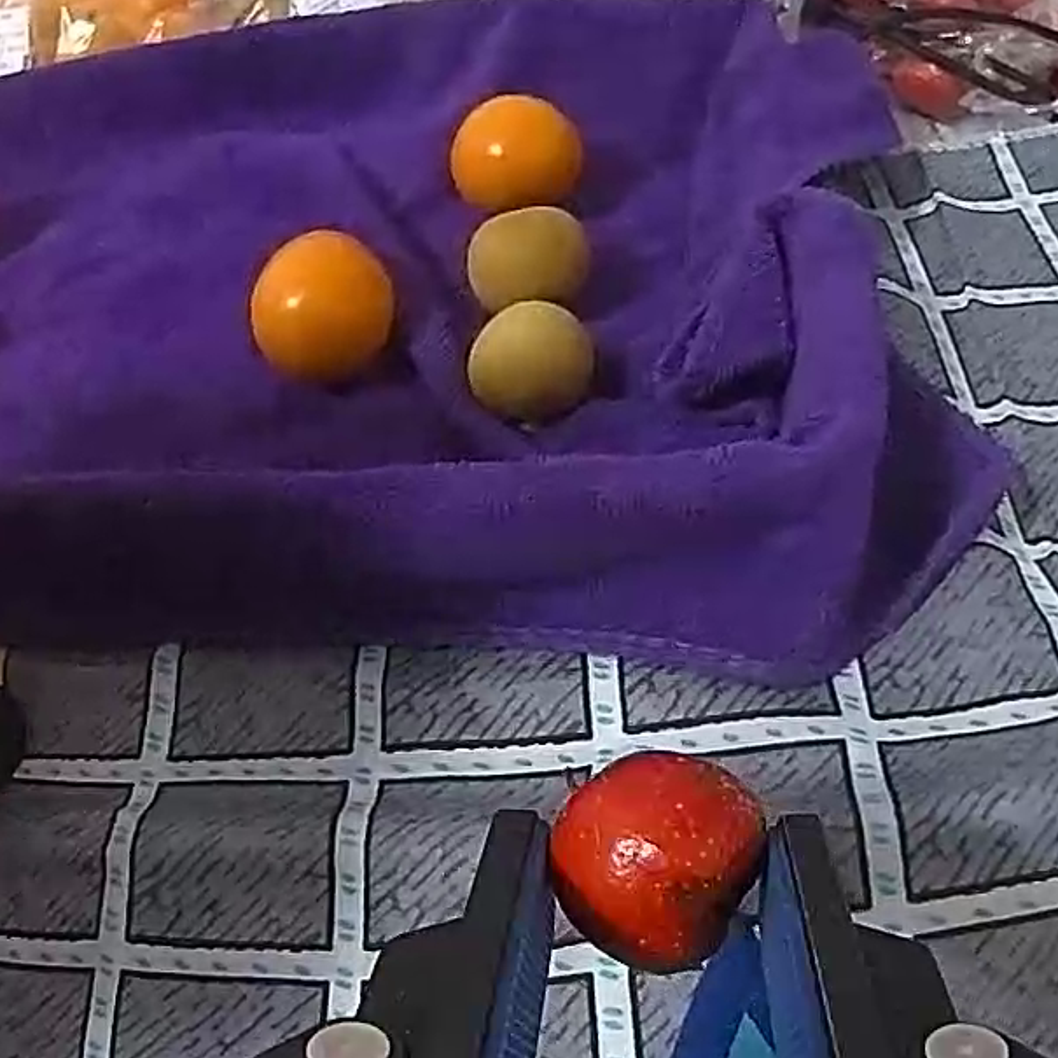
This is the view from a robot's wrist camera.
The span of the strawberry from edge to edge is 0.021 meters.
